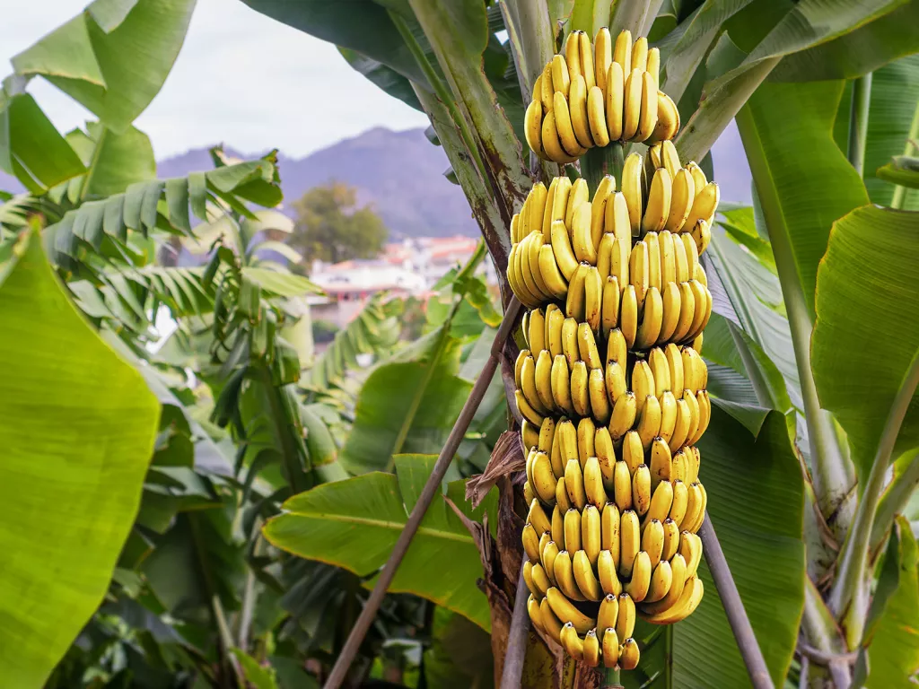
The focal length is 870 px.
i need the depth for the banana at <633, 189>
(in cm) Roughly 157.8 cm from the viewpoint.
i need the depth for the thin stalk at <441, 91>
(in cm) Roughly 200.0 cm from the viewpoint.
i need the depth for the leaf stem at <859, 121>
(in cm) Roughly 266.5 cm from the viewpoint.
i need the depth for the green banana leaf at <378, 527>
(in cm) Roughly 253.1 cm from the viewpoint.
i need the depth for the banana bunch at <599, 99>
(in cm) Roughly 157.3 cm from the viewpoint.
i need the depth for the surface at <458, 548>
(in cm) Roughly 246.7 cm from the viewpoint.
